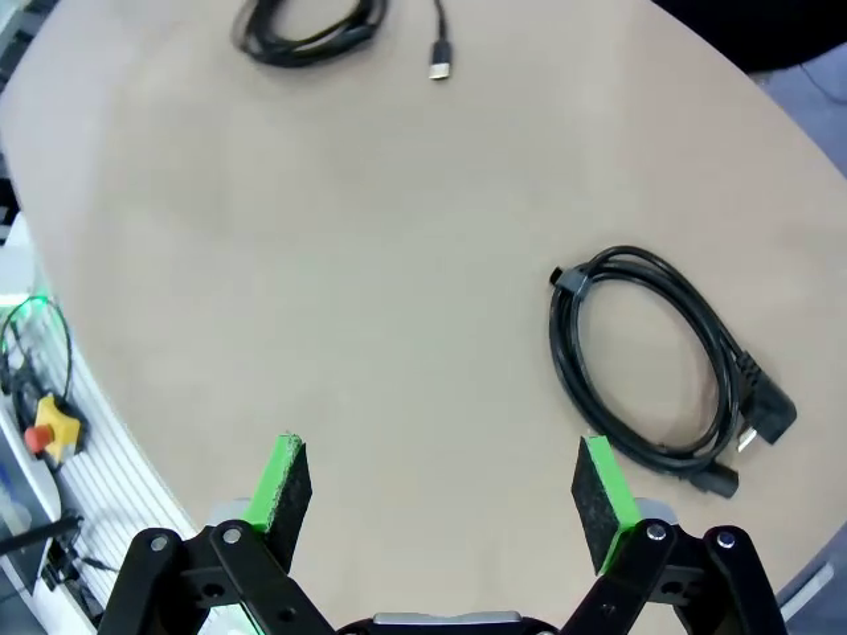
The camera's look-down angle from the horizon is 75 degrees.
